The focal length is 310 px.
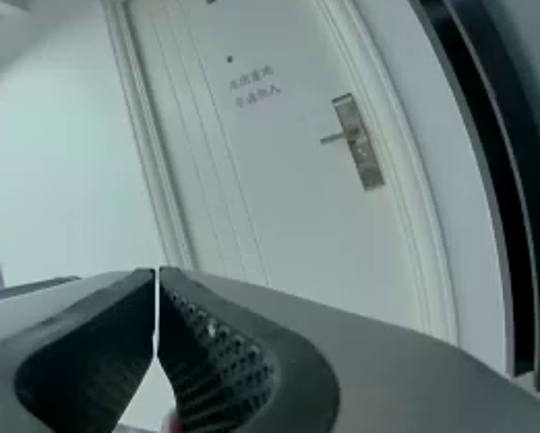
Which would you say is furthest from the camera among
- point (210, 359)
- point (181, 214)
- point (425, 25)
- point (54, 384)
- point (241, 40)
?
point (181, 214)

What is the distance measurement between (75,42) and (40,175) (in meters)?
0.766

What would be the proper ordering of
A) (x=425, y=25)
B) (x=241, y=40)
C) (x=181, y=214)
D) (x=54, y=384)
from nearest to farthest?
(x=54, y=384) < (x=425, y=25) < (x=241, y=40) < (x=181, y=214)

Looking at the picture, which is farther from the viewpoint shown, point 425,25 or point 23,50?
point 23,50

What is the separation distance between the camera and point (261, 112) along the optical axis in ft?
3.764

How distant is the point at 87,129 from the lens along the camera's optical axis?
1.254 meters

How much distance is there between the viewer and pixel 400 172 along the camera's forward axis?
3.464 feet

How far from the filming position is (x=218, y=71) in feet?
3.765

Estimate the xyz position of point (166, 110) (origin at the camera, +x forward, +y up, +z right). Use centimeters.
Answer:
(121.3, 43.5, -41.8)

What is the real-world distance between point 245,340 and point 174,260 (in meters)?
1.231

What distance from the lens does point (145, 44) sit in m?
1.179

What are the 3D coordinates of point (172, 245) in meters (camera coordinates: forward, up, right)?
(1.249, -0.128, -0.378)

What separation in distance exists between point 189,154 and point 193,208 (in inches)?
8.61

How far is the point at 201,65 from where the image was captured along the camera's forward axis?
3.789ft

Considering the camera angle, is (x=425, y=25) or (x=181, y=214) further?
(x=181, y=214)

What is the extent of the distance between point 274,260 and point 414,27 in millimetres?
938

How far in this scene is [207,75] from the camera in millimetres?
1160

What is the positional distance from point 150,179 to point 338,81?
0.813 meters

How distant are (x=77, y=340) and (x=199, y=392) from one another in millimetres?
42

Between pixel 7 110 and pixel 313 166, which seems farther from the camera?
pixel 7 110

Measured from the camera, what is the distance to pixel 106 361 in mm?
82

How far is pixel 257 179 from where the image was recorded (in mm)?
1185

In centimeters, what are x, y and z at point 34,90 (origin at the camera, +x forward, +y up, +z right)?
(129.5, 66.1, -129.1)
